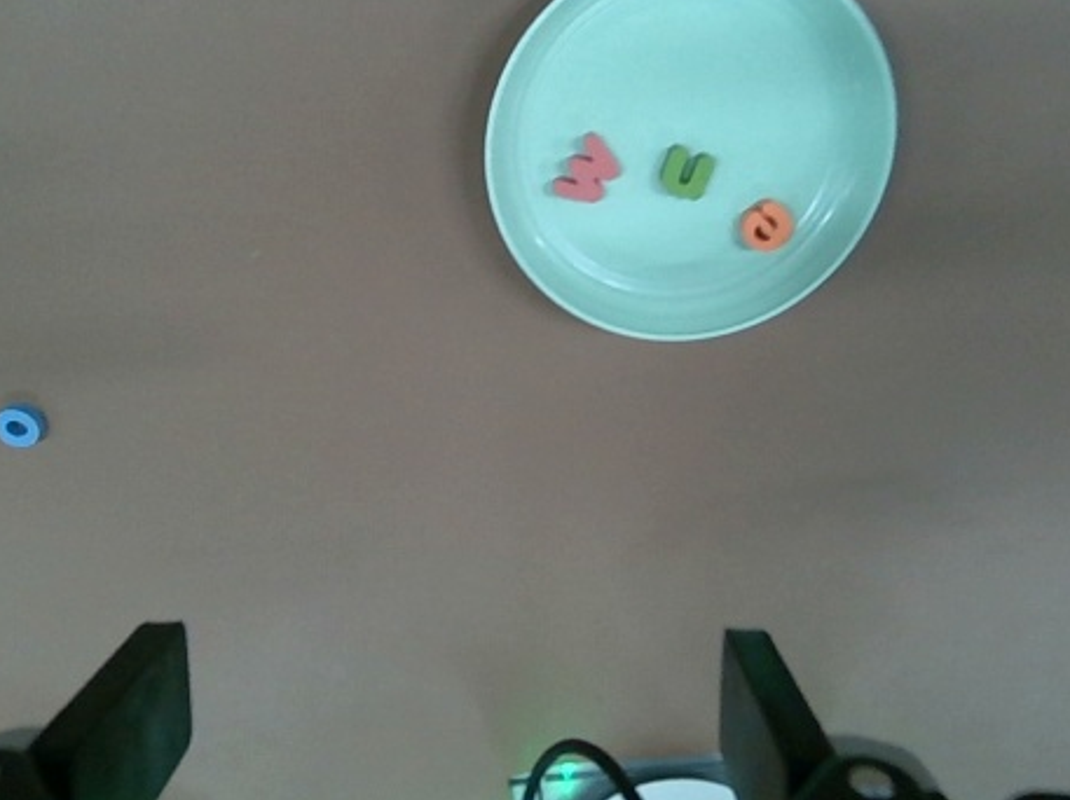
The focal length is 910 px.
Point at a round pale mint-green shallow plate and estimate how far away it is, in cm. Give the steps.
Position in the image: (722, 47)
Edges: (488, 139), (893, 139)
Size in pixels = 893 - 488 = 405 px
Physical size ≈ 19.6 cm
Distance = focal length × physical size / size in pixels = 910 × 19.6 / 405 = 44.0 cm
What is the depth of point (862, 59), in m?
0.424
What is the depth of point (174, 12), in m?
0.425
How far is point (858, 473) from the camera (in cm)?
55.0
